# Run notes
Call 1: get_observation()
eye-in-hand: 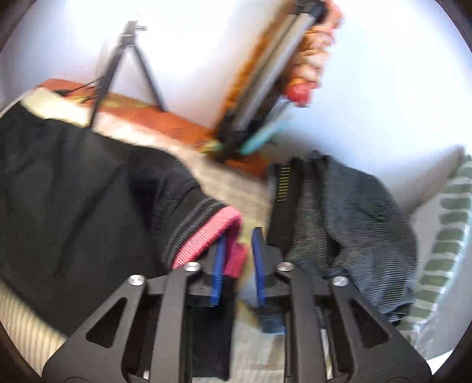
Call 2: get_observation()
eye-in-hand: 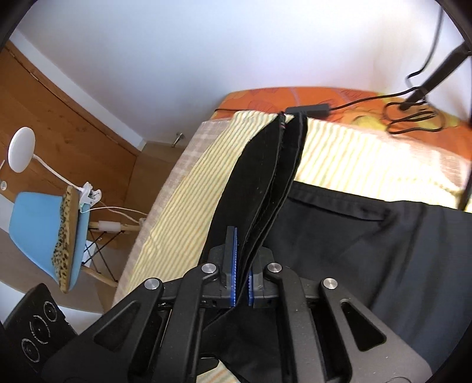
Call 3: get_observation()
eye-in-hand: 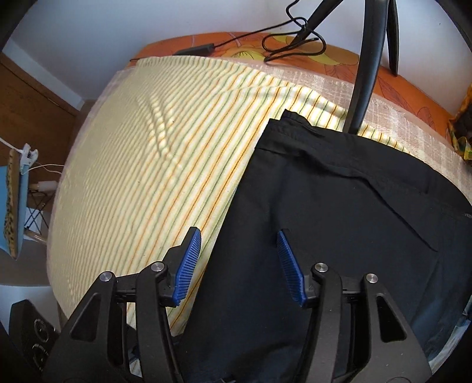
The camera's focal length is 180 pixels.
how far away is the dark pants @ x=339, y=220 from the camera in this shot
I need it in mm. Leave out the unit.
130
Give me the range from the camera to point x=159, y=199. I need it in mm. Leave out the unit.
158
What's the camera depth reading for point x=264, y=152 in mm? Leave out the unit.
149
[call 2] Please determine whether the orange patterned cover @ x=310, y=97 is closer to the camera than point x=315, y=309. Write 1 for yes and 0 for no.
0
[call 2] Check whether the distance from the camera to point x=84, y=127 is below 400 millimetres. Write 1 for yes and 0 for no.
0
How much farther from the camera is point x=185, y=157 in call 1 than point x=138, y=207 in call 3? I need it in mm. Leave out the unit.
139
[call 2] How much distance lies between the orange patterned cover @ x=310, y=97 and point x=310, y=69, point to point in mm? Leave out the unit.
54
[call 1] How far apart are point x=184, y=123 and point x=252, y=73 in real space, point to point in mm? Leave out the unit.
190
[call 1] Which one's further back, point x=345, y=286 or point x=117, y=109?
point x=117, y=109
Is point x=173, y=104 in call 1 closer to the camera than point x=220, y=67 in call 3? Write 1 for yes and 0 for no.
0
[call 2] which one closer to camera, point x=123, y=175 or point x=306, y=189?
point x=306, y=189
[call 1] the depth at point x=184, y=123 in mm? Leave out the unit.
357
